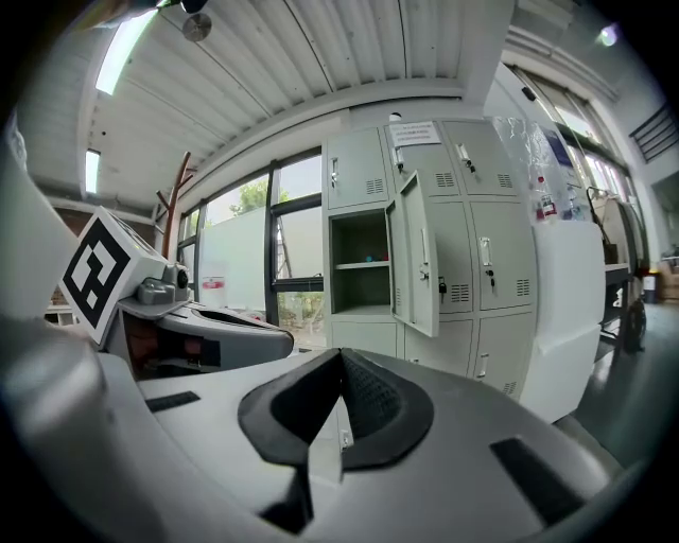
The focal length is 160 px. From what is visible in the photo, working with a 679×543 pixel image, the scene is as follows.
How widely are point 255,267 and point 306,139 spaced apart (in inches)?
62.03

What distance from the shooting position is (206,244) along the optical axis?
2176 millimetres

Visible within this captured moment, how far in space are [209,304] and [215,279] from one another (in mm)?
225

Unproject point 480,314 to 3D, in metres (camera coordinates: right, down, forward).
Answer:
(0.516, 0.164, 0.468)

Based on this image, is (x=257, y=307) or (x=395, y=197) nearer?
(x=395, y=197)

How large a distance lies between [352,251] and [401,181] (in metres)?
0.536

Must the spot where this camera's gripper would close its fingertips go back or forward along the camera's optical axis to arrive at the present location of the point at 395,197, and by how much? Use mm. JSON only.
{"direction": "forward", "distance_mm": 393}

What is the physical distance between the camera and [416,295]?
16.59 inches

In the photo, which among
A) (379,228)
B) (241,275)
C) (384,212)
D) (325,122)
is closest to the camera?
(384,212)

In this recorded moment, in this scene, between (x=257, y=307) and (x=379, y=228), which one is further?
(x=257, y=307)

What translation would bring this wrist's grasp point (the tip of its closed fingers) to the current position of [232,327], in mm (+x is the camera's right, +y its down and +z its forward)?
(-79, -7, 3)

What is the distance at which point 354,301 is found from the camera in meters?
1.005

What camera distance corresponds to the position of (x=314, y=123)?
49.43 inches

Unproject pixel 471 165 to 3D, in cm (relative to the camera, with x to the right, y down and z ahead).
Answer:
(53.1, -42.2, 46.8)

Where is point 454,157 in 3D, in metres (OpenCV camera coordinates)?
(0.489, -0.482, 0.511)

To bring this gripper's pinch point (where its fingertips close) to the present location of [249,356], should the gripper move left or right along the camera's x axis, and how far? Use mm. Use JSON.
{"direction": "left", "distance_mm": 63}

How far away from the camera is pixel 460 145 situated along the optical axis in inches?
19.63

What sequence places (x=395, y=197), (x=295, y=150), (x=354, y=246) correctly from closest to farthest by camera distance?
(x=395, y=197) < (x=354, y=246) < (x=295, y=150)

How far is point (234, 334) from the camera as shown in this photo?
0.336 ft

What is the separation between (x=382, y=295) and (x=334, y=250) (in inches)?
17.89

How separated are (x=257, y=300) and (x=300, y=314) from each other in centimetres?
59.5

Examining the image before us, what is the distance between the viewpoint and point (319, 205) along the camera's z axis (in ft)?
5.072

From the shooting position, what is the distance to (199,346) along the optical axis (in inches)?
3.49

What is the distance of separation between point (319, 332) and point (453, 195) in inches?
59.60

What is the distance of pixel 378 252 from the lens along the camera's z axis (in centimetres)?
97.7

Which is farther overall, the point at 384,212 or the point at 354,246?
the point at 354,246

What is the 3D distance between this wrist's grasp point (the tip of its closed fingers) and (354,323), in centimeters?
53.7
